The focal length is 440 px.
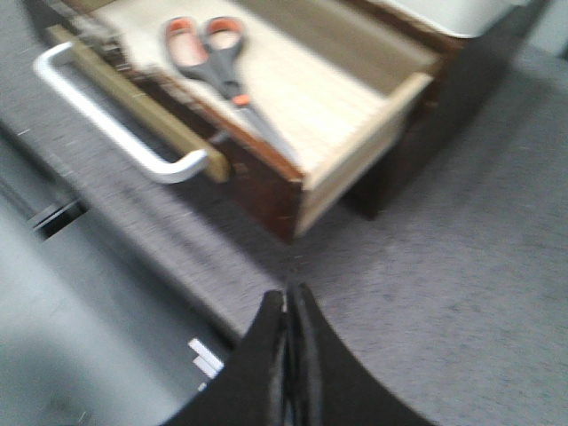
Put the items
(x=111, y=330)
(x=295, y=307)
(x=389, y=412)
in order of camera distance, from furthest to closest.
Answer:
(x=111, y=330), (x=295, y=307), (x=389, y=412)

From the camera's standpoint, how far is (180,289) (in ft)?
1.401

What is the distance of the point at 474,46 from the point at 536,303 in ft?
0.842

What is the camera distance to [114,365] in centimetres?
118.4

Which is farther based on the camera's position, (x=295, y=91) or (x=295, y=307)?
(x=295, y=91)

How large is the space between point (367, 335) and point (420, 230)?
133 mm

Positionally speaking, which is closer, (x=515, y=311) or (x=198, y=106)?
(x=198, y=106)

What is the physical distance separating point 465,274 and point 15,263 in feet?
4.367

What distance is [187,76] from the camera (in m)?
0.383

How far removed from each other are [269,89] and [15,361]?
117.4 centimetres

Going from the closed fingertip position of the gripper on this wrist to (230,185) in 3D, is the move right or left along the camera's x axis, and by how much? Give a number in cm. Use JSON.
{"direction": "left", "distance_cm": 3.9}

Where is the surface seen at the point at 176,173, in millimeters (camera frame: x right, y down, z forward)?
(-70, -20, 293)

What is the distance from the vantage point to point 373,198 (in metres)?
0.432

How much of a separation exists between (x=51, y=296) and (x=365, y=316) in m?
1.162

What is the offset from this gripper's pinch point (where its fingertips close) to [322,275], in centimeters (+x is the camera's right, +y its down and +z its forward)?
(3.6, 3.8, 30.0)

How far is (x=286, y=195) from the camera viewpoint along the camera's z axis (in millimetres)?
260

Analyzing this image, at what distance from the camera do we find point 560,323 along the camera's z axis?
0.411m

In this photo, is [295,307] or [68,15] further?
[68,15]

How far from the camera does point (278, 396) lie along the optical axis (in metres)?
0.071

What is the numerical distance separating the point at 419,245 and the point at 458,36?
0.220 meters

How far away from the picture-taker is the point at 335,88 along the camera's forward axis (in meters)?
0.387

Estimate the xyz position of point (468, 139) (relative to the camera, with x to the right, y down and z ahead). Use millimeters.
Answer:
(232, -78, 545)

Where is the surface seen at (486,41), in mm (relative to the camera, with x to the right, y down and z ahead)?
(154, -121, 330)

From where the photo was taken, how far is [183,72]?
38.1cm

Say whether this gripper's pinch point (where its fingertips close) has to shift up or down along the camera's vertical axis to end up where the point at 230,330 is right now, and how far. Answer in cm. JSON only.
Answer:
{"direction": "down", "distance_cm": 8.5}

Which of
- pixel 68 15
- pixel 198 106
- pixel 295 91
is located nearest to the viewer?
pixel 198 106

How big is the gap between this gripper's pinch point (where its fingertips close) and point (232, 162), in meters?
0.180
